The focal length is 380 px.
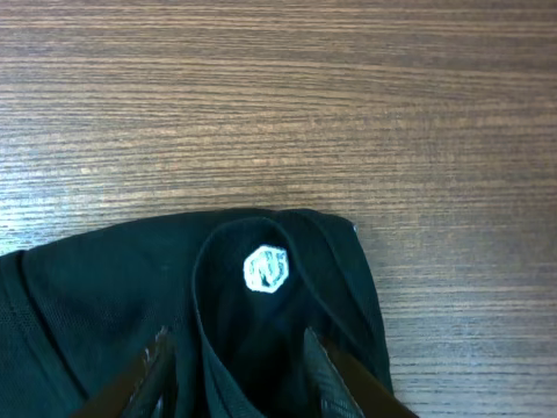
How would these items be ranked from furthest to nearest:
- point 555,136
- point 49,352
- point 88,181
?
point 555,136, point 88,181, point 49,352

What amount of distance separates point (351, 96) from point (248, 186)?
0.195 ft

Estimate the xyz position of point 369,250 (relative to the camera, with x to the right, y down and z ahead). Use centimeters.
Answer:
(3.7, 1.7, 15.8)

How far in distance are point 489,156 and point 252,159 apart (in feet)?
0.334

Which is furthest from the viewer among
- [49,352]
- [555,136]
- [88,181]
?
[555,136]

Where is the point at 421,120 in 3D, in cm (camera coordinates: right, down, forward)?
(6.2, -3.8, 16.8)

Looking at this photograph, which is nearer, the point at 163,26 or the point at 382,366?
the point at 382,366

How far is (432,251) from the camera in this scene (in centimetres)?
16.1

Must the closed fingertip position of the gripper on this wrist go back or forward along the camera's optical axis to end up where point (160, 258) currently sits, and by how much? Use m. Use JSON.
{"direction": "forward", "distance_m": 0.044}

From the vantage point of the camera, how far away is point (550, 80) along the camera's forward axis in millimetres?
175

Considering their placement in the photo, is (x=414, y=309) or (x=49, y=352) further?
(x=414, y=309)

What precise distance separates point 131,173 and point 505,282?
6.35 inches

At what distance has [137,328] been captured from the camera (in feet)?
0.437

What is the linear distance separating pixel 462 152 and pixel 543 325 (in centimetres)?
7.7

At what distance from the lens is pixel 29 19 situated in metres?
0.158

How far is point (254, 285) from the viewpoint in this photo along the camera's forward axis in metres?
0.143

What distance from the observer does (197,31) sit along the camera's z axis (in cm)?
16.4

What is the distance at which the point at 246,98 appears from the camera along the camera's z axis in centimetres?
16.2

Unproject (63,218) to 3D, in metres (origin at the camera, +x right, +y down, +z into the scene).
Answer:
(-0.089, 0.004, 0.149)

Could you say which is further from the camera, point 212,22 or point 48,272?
point 212,22

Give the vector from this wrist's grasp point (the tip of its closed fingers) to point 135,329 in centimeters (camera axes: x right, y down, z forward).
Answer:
(-4.4, 0.9, 3.9)

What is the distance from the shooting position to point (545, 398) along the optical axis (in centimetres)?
15.7

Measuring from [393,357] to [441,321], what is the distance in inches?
0.96

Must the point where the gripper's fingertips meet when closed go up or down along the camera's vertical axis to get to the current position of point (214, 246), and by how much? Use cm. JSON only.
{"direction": "up", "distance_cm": 2.0}

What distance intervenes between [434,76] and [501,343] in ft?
0.378

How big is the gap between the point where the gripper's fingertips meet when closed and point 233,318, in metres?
0.046

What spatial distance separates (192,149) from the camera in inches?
6.19
